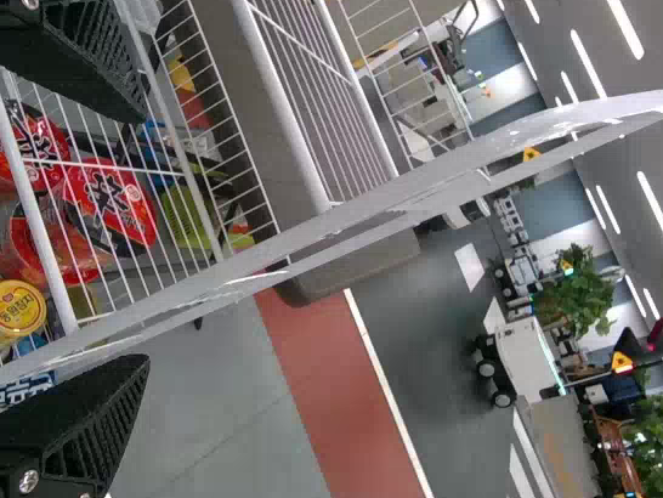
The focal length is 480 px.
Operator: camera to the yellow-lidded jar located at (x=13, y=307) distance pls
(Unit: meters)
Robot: Around 0.618 m.
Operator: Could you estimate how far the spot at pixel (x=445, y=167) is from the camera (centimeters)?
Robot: Roughly 29.2 cm from the viewpoint.
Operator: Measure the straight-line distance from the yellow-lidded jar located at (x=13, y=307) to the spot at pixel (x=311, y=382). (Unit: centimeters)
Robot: It comes to 160.6 cm.
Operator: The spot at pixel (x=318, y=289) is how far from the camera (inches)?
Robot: That's 26.6 in.
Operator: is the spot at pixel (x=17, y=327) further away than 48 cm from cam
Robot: Yes.
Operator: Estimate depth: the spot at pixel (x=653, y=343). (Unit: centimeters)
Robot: That's 519.3 cm.
